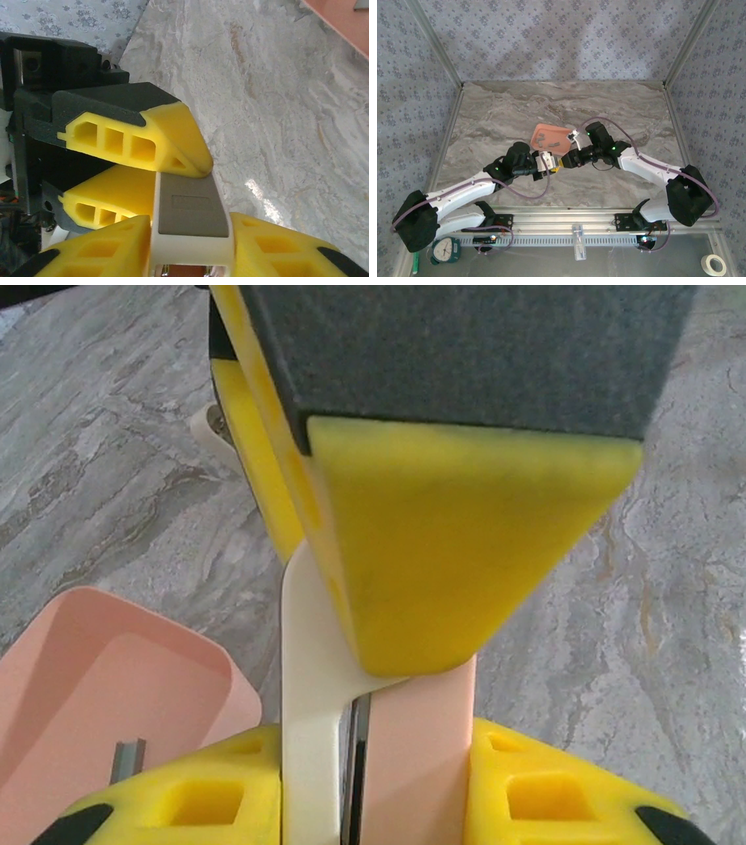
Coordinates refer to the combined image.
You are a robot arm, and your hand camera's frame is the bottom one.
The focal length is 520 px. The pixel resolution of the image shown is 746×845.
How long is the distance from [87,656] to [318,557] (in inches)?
10.90

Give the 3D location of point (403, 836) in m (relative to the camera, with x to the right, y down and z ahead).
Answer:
(0.004, 0.038, 0.072)

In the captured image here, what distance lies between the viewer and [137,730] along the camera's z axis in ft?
0.856

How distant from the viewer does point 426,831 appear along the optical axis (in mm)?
71

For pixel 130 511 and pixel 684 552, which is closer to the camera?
pixel 684 552

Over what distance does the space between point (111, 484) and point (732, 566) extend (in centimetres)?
39.0

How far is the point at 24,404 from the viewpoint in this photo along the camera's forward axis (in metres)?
0.480

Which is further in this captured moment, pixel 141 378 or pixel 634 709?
pixel 141 378

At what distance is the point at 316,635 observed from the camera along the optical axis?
7.2cm

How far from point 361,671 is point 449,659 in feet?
0.040

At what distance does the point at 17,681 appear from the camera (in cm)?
25.8

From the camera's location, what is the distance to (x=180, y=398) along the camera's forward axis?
41.5 cm

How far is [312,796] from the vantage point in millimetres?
67

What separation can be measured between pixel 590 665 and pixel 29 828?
0.276 metres

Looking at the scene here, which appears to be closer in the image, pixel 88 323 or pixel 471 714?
pixel 471 714

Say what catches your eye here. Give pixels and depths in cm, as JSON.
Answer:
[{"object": "salmon-pink tray", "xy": [55, 690], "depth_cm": 27.5}]

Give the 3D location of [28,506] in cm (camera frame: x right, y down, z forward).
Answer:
(-26.8, -4.6, 39.2)

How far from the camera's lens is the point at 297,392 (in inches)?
1.60
